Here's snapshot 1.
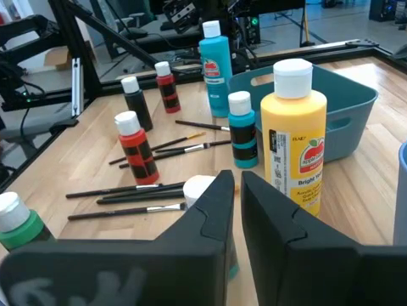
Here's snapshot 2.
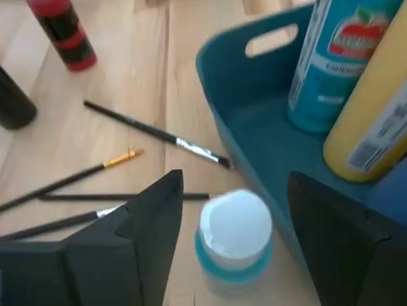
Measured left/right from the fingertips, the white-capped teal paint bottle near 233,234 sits 0.3 cm to the left.
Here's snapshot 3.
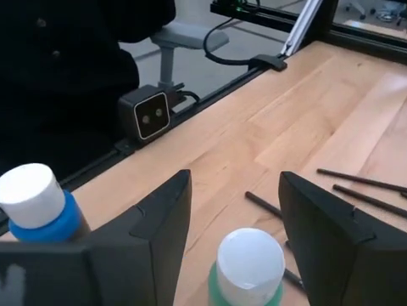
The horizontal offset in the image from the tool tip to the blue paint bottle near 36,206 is 8.9 cm to the left.
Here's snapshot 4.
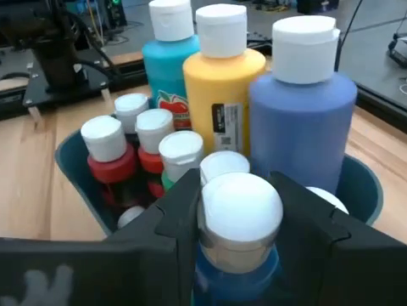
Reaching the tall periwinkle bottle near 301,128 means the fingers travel 2.6 cm to the right, 2.6 cm up and 1.5 cm forward.
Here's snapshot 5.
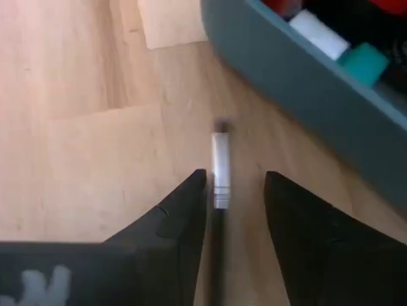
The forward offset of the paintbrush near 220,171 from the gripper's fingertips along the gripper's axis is 0.7 cm.
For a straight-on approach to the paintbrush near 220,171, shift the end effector 0.8 cm to the left and 1.0 cm up.
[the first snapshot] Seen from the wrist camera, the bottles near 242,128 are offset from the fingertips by 2.5 cm to the right.
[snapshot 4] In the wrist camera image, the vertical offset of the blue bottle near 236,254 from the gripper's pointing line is 0.2 cm down.
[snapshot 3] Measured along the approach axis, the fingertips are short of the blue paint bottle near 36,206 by 0.8 cm.
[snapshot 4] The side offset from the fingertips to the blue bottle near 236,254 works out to 0.4 cm to the left.
